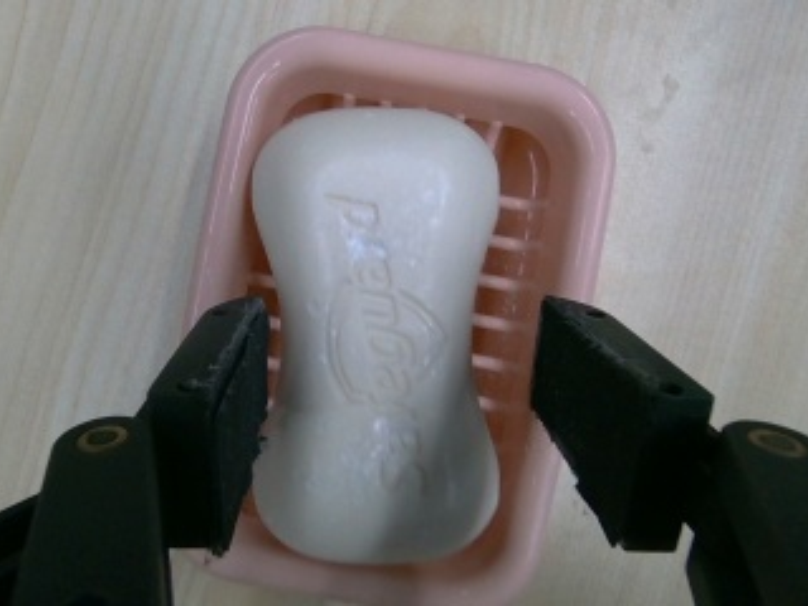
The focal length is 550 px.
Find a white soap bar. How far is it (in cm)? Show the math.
Location: (374, 178)
Edges: (374, 109), (374, 561)
Apparent size = 561 - 109 = 452 px
Actual size ~ 8.9 cm
Distance = focal length * actual size / apparent size = 550 * 8.9 / 452 = 10.8 cm
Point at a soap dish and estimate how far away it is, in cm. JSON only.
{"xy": [321, 69], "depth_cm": 12.0}
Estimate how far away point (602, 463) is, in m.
0.079
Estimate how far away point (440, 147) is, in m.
0.104
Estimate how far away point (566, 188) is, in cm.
12.0
